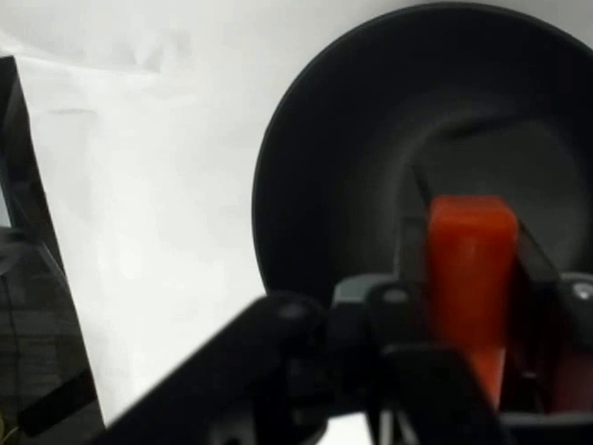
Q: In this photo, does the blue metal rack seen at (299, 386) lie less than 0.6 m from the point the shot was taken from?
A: I can't tell, because I don't see any blue metal rack.
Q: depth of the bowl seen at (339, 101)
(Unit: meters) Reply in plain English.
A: Depth: 0.325 m.
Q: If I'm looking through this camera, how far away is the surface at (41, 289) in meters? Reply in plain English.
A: The camera is 1.295 m from the surface at (41, 289).
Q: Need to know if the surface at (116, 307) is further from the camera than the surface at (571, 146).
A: yes
